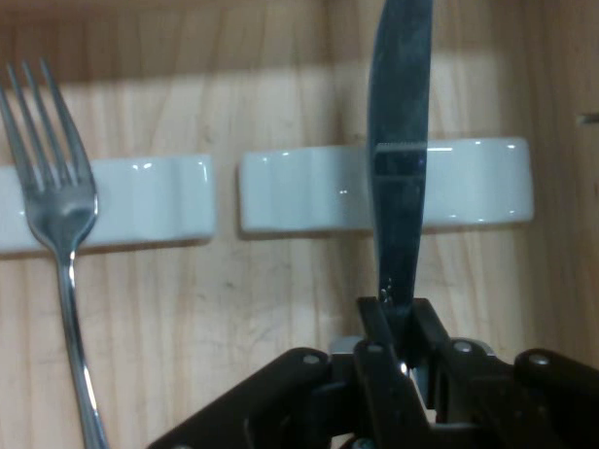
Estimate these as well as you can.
### Is the fork @ x=56, y=216 further away from the camera than the table knife @ x=400, y=138?
Yes.

### Which one is less deep in the scene, the spot at x=481, y=424 or the spot at x=336, y=21?
The closer one is the spot at x=481, y=424.

### distance the spot at x=424, y=289 and the table knife @ x=400, y=138
Looks like 8.0cm.

### Looking at this photo, what's the depth of the spot at x=361, y=151?
Somewhere near 22.5cm.

### Camera-to-spot at x=171, y=219 range?
The camera is 22.2cm from the spot at x=171, y=219.

